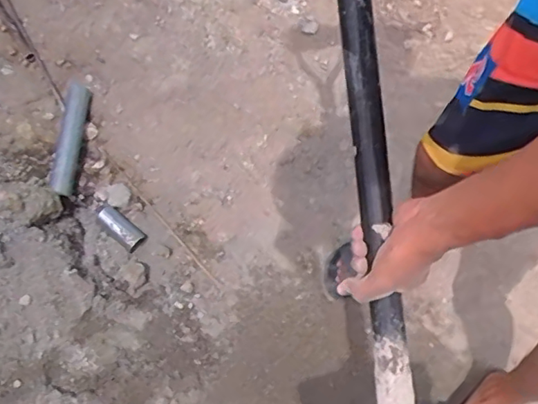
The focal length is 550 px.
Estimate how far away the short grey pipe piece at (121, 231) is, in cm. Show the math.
Edges: (97, 209), (139, 245)
Actual span: about 11.3 cm
Apparent span = sqrt((139 - 97)^2 + (245 - 209)^2) = 55 px
Distance from the camera = focal length * actual span / apparent span = 550 * 11.3 / 55 = 113.0 cm
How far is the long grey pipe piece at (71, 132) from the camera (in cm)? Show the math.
Edges: (81, 84), (59, 194)
Actual span: about 24.4 cm
Apparent span = sqrt((81 - 59)^2 + (194 - 84)^2) = 112 px
Distance from the camera = focal length * actual span / apparent span = 550 * 24.4 / 112 = 119.8 cm
